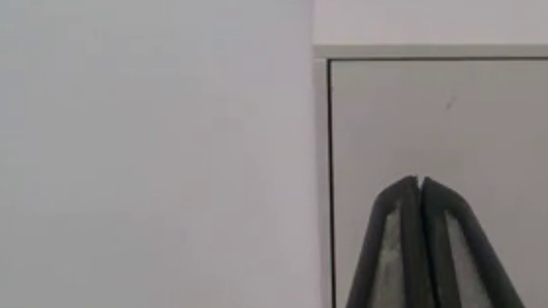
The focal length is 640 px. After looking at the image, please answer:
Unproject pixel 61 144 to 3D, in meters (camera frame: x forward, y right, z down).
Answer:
(0.712, -0.215, -0.007)

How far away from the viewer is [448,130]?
0.397 meters

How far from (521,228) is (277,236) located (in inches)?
14.35

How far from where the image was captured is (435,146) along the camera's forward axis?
40.3cm

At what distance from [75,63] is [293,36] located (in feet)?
0.691

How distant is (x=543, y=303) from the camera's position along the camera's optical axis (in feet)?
1.552

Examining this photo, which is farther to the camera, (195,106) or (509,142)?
(195,106)

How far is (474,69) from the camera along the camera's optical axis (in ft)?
1.238

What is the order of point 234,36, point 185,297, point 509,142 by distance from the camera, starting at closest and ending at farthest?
point 509,142 → point 234,36 → point 185,297

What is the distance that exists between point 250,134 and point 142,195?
5.66 inches

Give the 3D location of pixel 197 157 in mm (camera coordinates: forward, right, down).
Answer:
(710, -78, 6)

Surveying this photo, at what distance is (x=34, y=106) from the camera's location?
0.693 metres

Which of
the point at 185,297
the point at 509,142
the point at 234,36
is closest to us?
the point at 509,142

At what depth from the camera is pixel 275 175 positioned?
28.10 inches

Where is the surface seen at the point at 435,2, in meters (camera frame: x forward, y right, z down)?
(0.435, 0.108, -0.100)

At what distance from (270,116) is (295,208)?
0.117 m

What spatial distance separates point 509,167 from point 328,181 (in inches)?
4.69

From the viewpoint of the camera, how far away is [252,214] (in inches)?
29.27

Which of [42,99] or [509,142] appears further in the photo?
[42,99]

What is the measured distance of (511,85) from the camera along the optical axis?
1.253ft

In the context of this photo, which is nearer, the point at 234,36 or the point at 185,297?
the point at 234,36

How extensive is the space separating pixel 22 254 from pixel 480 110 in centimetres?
59.2

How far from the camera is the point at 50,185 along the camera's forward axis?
2.423 feet
